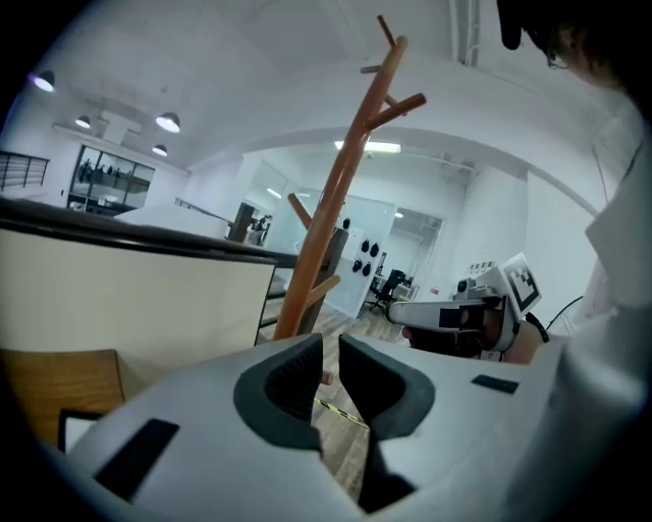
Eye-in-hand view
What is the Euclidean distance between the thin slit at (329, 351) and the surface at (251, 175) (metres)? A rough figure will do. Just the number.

3.2

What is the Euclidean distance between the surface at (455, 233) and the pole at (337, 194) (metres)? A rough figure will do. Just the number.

3.0

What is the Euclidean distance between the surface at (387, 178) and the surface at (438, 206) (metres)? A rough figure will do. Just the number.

1.1

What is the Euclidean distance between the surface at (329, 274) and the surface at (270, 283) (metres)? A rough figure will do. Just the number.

0.6

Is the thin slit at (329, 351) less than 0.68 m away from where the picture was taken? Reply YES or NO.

NO

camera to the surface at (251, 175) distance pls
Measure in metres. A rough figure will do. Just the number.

2.6

